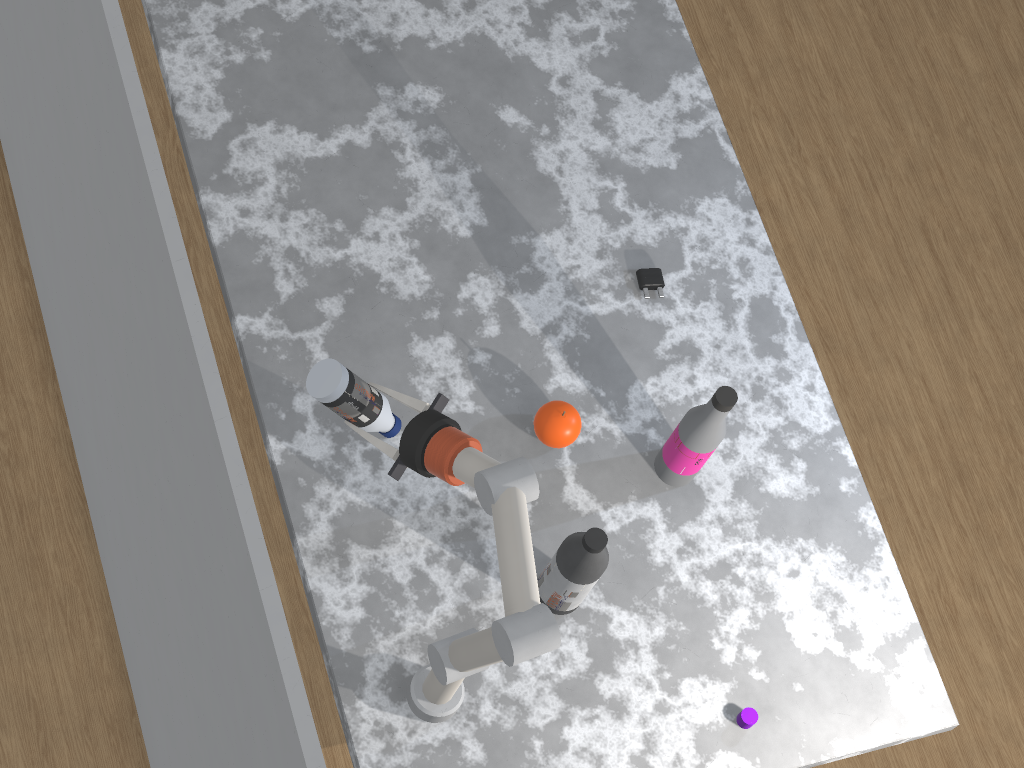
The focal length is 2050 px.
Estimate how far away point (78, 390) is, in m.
3.395
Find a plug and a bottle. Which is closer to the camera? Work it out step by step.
Plug: at (650, 281), depth ≈ 295.0 cm
Bottle: at (573, 570), depth ≈ 258.9 cm
Depths: 258.9 < 295.0
Answer: bottle
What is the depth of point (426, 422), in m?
2.427
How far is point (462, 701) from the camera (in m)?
2.598
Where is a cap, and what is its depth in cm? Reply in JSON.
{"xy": [747, 718], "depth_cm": 268.6}
